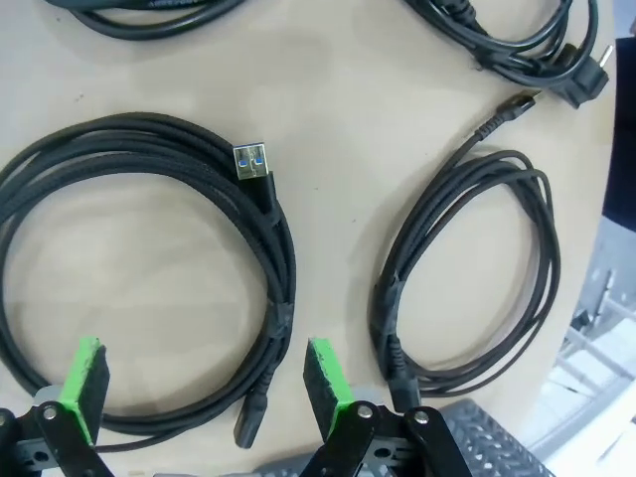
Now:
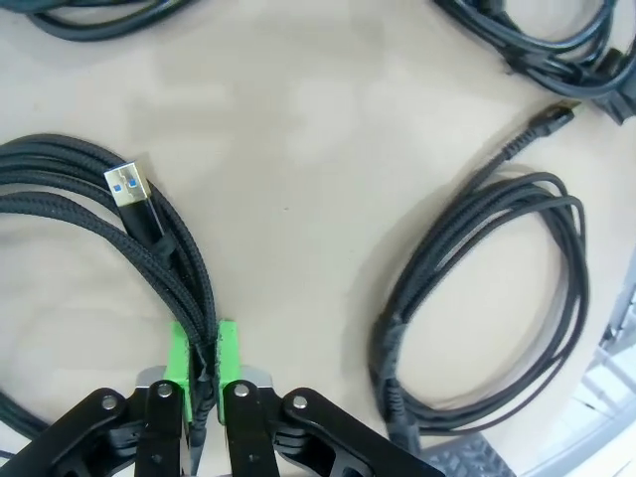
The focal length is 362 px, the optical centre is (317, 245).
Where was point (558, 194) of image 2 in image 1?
[524, 167]
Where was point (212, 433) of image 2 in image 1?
hidden
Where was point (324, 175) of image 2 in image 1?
[331, 155]
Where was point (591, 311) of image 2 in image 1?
[562, 276]
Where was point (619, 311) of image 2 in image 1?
[595, 298]
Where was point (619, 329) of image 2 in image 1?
[596, 315]
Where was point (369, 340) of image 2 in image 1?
[370, 302]
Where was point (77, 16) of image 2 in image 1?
[123, 17]
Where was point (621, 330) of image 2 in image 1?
[598, 316]
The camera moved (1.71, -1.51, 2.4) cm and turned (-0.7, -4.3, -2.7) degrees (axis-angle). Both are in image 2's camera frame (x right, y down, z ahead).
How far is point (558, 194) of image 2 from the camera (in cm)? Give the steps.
In image 1: (524, 167)
Lens distortion: too large to triangulate
Depth by eye: about 16.0 cm
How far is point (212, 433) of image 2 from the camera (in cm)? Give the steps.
In image 1: hidden, so can't triangulate
Depth by eye: about 17.3 cm
